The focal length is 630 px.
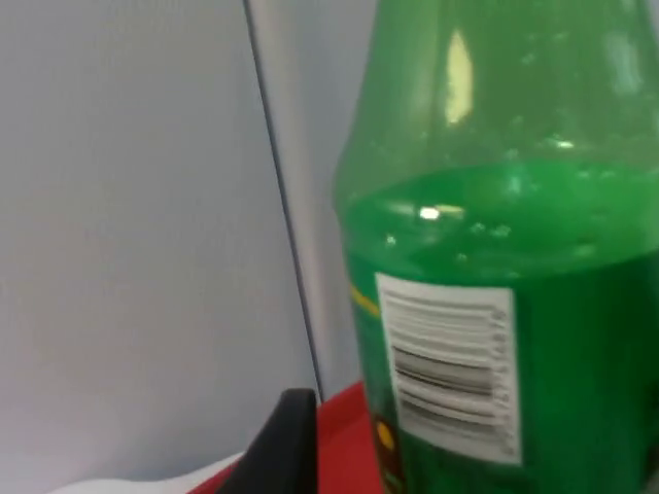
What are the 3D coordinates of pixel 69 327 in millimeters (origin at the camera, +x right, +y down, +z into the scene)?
(-118, 31, 285)

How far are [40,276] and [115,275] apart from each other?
0.100 feet

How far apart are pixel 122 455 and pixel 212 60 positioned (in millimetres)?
195

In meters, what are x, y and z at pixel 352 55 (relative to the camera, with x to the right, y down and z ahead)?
(0.009, -0.095, 0.298)

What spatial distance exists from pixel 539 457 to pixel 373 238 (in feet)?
0.148

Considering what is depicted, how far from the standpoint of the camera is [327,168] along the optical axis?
1.020 ft

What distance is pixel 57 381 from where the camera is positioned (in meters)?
0.291

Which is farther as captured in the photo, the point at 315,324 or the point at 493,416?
the point at 315,324

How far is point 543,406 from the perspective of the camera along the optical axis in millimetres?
100

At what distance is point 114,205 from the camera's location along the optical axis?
0.905ft

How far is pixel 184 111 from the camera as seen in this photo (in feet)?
0.903

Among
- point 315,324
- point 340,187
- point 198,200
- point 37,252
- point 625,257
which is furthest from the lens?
point 315,324

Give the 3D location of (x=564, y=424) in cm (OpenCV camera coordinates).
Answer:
(3.7, 2.7, 10.2)

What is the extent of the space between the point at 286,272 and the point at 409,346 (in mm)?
219

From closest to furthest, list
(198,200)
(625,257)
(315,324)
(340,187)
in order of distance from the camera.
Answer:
(625,257) → (198,200) → (340,187) → (315,324)

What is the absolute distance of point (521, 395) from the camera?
0.328 feet

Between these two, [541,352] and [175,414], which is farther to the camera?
[175,414]

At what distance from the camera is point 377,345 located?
113mm

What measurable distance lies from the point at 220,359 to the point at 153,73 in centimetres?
14.2

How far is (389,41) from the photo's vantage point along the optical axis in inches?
11.52

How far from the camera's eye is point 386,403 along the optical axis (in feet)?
0.389

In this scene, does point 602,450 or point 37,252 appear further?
point 37,252

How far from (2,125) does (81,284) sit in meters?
0.074
